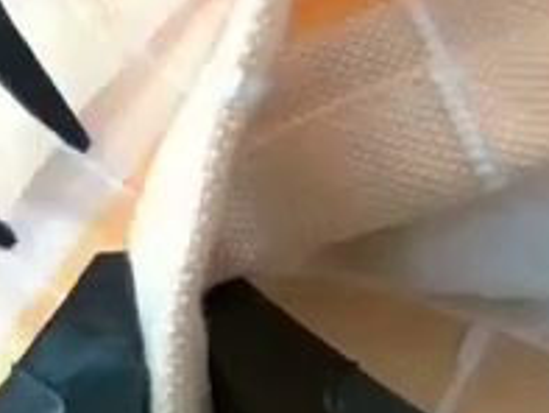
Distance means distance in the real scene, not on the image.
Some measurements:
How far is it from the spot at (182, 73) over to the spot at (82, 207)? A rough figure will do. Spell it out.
Five centimetres

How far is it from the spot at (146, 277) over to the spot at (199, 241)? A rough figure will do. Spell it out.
One centimetre

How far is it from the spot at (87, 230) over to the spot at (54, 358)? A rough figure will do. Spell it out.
Twenty centimetres

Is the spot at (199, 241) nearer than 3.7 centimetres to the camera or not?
Nope

